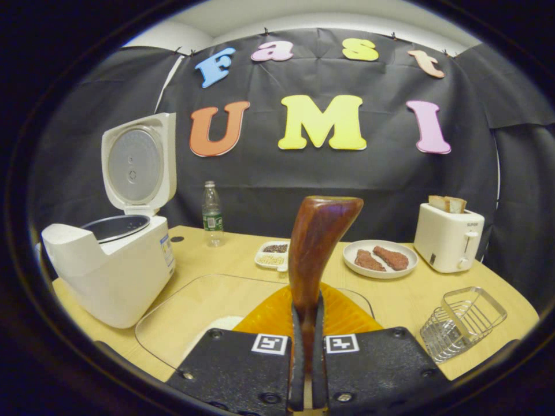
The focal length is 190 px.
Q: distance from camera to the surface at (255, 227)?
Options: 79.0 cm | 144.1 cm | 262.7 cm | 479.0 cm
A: 79.0 cm
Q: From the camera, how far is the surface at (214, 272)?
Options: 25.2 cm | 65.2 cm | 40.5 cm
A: 40.5 cm
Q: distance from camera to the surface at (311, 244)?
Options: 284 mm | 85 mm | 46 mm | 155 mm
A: 85 mm
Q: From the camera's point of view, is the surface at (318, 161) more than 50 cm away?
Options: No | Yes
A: Yes
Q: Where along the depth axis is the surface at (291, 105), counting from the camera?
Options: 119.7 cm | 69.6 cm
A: 69.6 cm
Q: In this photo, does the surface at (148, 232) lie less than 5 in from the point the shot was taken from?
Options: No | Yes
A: No
